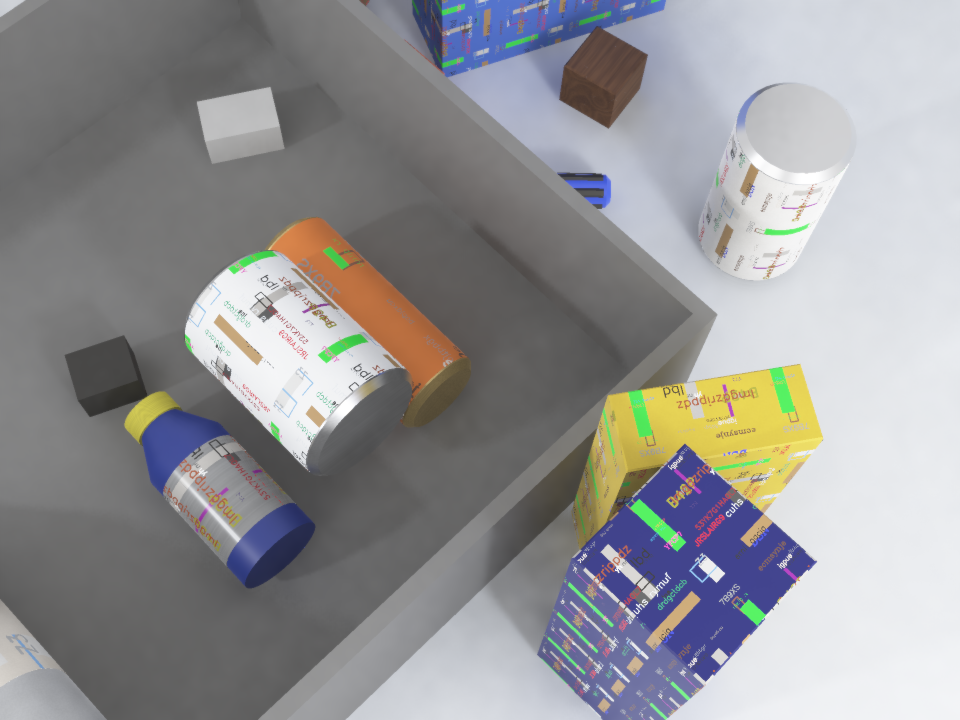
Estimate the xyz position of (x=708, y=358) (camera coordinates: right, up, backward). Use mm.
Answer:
(138, 1, -767)

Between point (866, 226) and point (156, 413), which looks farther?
point (866, 226)

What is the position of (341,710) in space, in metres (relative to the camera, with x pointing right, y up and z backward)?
(-0.071, -0.179, -0.647)

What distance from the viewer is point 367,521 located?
0.718m

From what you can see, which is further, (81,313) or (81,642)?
(81,313)

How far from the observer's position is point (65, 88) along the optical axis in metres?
0.775

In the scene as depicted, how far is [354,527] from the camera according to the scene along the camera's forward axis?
71.6cm

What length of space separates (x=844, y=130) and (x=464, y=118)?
0.679 ft

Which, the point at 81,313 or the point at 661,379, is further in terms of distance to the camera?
the point at 81,313

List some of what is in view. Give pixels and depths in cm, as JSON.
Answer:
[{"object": "can", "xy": [297, 361], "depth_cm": 64.4}, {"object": "cube", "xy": [602, 76], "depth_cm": 80.0}]

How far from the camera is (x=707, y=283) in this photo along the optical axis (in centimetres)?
78.7

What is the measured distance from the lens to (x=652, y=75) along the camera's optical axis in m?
0.849

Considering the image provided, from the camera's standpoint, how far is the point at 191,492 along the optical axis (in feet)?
2.215

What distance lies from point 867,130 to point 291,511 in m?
0.454

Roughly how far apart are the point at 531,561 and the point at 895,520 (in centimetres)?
21.2

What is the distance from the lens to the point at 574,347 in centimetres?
76.4

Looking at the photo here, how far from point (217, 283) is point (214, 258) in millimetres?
121

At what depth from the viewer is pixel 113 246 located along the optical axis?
0.784 metres
